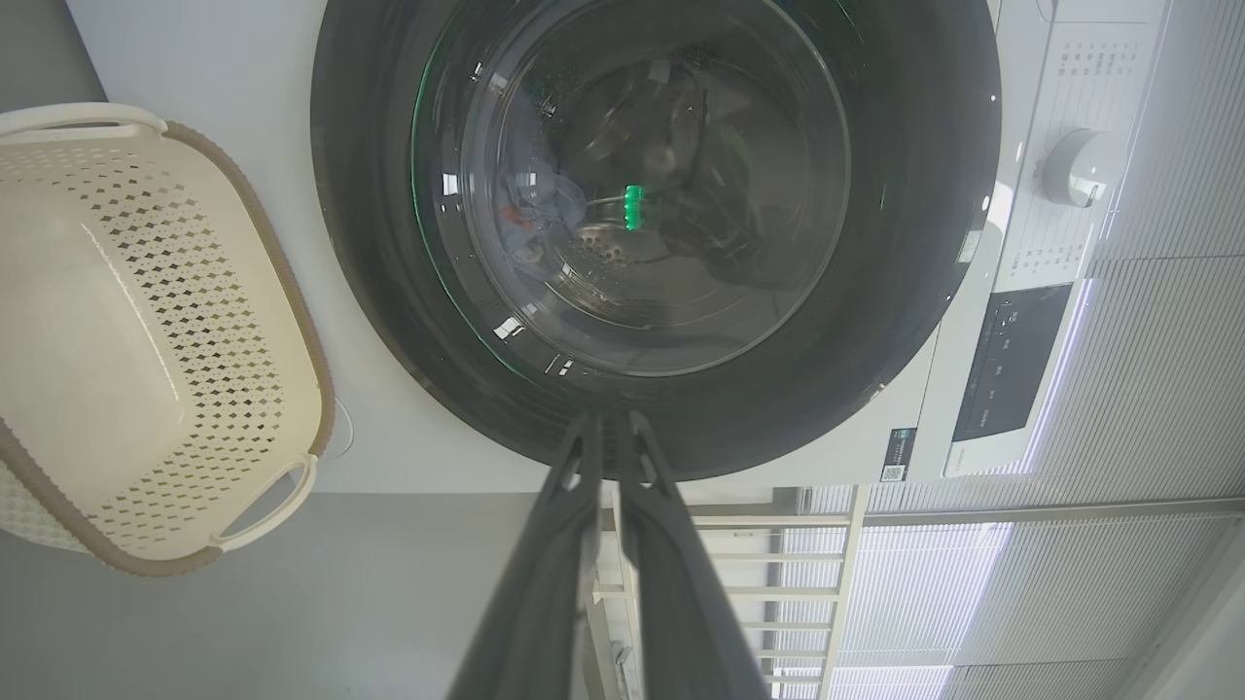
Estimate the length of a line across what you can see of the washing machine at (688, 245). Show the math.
Actual span: about 64.9 cm
Opposite edges: (333, 245), (1092, 245)
Span in the image = 1092 - 333 = 759 px
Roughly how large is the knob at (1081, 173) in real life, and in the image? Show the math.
Actual span: about 5.9 cm
Opposite edges: (1076, 206), (1089, 130)
Span in the image = sqrt((1089 - 1076)^2 + (206 - 130)^2) = 77 px
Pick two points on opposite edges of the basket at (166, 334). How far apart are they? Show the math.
Actual span: about 31.3 cm
Opposite edges: (166, 123), (166, 574)
Span in the image = 574 - 123 = 451 px
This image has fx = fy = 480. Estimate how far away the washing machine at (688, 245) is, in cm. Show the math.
Distance = focal length * actual span / span in the image = 480 * 64.9 / 759 = 41.0 cm
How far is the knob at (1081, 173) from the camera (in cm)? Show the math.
Distance = focal length * actual span / span in the image = 480 * 5.9 / 77 = 36.8 cm
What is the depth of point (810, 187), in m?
0.376
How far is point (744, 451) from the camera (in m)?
0.415
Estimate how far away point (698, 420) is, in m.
0.423
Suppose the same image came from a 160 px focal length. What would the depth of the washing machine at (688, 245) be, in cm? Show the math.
Distance = focal length * actual span / span in the image = 160 * 64.9 / 759 = 13.7 cm
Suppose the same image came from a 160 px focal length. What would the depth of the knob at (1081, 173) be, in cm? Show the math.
Distance = focal length * actual span / span in the image = 160 * 5.9 / 77 = 12.3 cm
